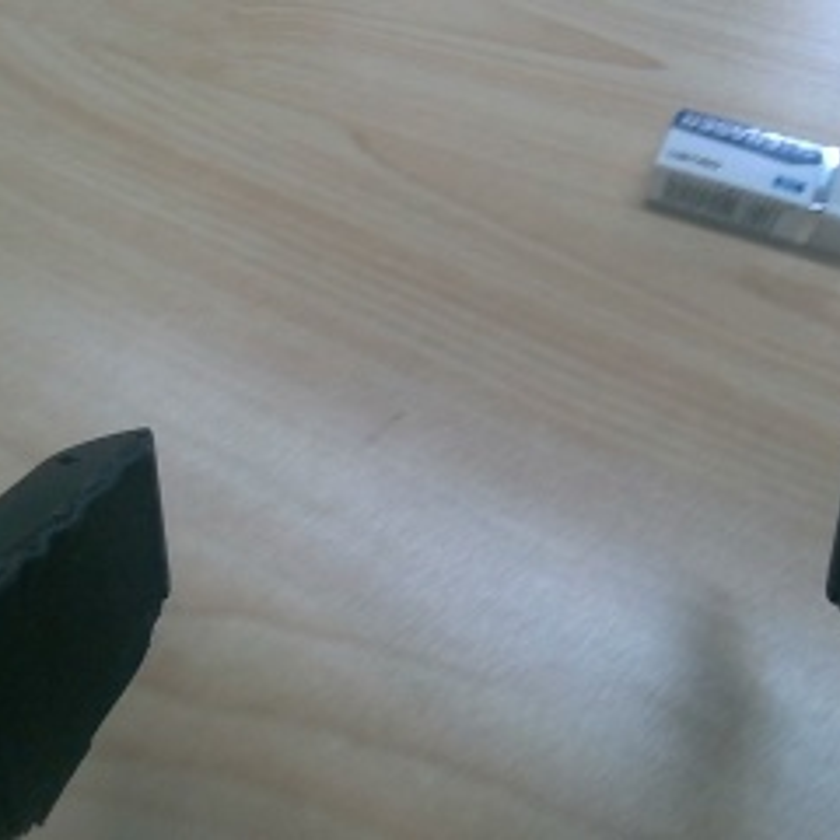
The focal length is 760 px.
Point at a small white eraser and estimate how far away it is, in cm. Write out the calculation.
Position in the image: (782, 187)
Edge pixels: (755, 231), (782, 133)
Size in pixels = √((782 - 755)² + (231 - 133)²) = 102 px
True size ≈ 2.0 cm
Depth = focal length · true size / size in pixels = 760 · 2.0 / 102 = 14.9 cm
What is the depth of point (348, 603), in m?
0.12
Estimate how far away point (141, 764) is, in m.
0.12
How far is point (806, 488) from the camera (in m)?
0.13
